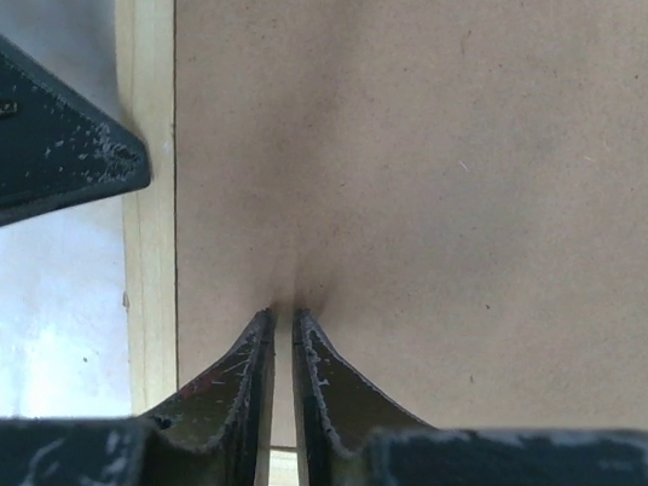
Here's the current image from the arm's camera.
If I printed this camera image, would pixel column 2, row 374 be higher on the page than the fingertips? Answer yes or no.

no

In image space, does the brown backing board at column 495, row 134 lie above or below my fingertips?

above

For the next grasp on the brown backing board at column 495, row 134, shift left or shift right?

right

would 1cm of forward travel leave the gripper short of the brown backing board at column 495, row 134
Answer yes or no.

yes

